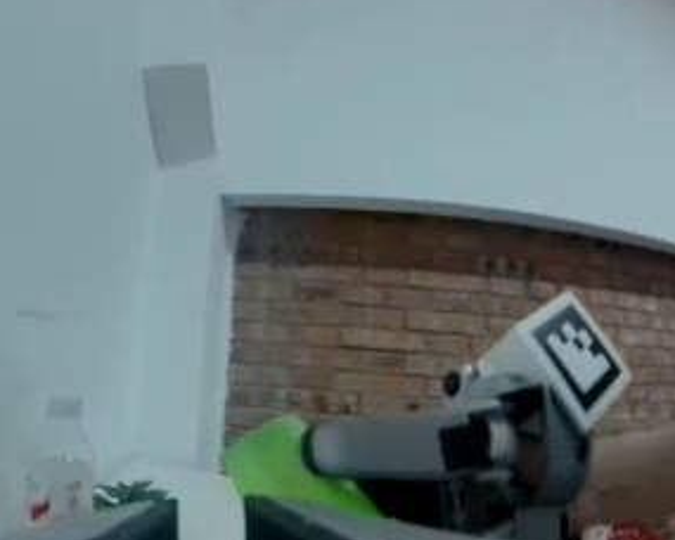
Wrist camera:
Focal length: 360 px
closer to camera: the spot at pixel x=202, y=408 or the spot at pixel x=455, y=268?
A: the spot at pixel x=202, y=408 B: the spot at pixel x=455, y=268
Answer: A
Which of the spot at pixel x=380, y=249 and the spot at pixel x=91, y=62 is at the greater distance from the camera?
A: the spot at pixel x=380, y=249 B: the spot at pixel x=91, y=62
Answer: A
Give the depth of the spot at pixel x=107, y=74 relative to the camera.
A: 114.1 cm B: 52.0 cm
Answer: B
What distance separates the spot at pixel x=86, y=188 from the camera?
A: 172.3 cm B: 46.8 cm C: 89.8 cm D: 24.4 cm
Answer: B
